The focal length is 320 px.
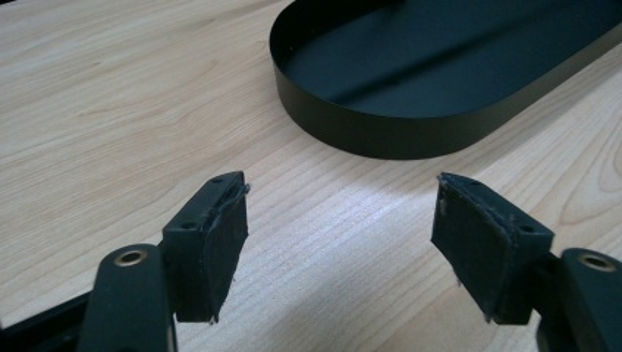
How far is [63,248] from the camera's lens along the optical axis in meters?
0.150

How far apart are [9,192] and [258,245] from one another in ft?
0.474

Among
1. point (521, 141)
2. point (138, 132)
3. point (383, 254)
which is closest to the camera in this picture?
point (383, 254)

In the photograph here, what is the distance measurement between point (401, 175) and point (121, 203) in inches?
5.72

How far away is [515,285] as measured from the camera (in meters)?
0.068

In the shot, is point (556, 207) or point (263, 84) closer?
point (556, 207)

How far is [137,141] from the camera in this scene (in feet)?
0.624

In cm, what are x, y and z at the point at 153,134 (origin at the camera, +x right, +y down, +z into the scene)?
(-9.6, -2.6, 19.3)

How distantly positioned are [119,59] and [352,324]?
9.90 inches

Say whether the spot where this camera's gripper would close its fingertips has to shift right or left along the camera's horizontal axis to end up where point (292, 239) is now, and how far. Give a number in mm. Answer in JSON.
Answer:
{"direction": "left", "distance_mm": 18}

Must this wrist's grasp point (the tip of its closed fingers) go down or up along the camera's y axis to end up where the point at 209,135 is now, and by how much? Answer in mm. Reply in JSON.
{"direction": "up", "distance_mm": 32}

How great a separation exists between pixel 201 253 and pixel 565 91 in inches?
8.93

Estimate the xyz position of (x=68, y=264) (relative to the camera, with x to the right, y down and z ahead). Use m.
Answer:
(-0.112, 0.041, 0.145)

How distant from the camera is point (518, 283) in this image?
0.068m

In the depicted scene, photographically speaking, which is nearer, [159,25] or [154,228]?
[154,228]

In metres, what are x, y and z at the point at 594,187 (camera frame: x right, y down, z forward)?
(0.136, 0.005, 0.152)

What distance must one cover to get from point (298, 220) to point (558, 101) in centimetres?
16.9

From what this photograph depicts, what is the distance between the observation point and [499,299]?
0.230 ft

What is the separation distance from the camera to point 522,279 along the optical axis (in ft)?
0.222

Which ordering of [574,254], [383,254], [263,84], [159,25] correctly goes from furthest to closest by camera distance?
[159,25]
[263,84]
[383,254]
[574,254]

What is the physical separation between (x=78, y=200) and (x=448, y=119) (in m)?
0.191

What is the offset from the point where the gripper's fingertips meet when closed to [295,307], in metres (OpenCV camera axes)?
(-0.016, 0.046, 0.015)

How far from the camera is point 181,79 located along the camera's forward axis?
22.3 cm

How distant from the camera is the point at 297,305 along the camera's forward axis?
0.424 feet

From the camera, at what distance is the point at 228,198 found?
0.085 m

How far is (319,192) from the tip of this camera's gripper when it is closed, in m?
0.048
